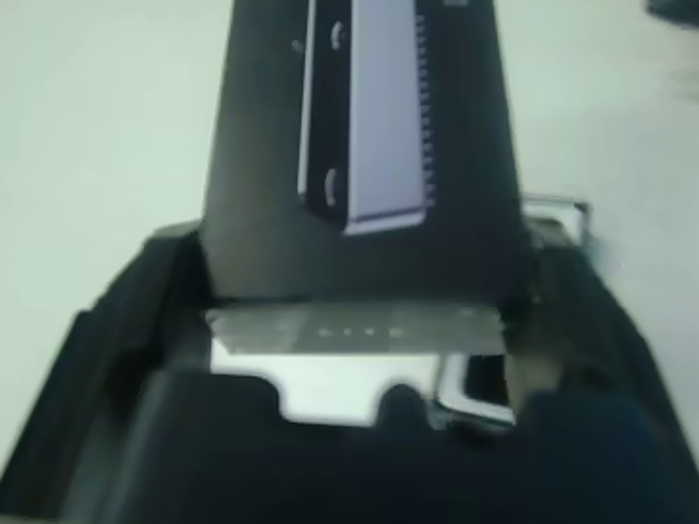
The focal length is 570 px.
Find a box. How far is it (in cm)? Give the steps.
Position in the image: (361, 189)
Endpoints: (220, 117), (506, 106)
Size in the image = √((506 - 220)² + (117 - 106)²) = 286 px
Real size ≈ 5.3 cm
Distance = focal length · real size / size in the image = 570 · 5.3 / 286 = 10.6 cm
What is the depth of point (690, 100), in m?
0.286
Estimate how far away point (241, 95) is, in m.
0.108
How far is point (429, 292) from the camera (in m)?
0.090
